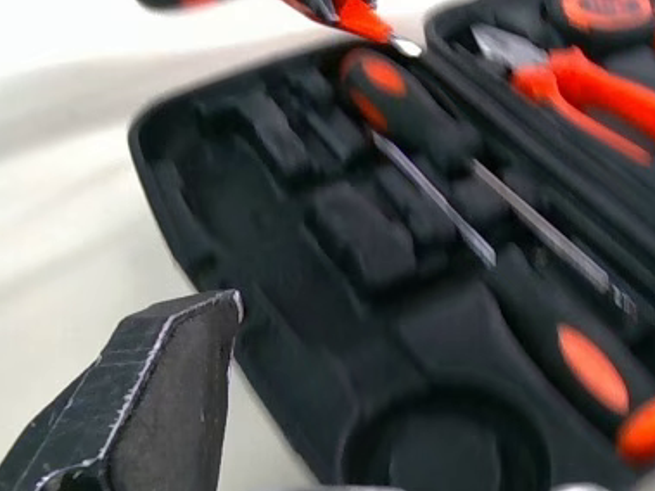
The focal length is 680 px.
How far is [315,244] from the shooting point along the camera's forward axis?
26.6cm

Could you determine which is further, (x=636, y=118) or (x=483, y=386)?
(x=636, y=118)

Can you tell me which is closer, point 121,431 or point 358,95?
point 121,431

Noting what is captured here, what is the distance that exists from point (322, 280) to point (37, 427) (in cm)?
18.7

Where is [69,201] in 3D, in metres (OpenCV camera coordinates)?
(-0.112, -0.019, 0.317)

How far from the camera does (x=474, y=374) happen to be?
8.10 inches

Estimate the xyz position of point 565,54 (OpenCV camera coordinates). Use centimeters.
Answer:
(11.2, -9.0, 31.9)

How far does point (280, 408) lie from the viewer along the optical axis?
0.20m

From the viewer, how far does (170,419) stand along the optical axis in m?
0.07

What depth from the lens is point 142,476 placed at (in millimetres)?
65

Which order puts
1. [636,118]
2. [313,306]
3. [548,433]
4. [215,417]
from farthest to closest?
[636,118]
[313,306]
[548,433]
[215,417]

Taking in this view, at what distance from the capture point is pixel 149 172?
11.10 inches

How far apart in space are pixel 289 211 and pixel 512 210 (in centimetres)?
8.8

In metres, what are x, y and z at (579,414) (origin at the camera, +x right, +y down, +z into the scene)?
(0.075, 0.050, 0.194)

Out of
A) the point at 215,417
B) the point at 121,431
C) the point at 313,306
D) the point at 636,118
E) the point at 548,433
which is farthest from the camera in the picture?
the point at 636,118

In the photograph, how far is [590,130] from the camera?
0.28 meters

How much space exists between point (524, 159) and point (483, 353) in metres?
0.10

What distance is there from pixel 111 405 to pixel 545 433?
15.3cm

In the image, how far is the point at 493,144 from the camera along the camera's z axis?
284 mm

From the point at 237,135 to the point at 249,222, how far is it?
5.9 cm

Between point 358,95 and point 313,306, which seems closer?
point 313,306

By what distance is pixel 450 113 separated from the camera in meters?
0.30
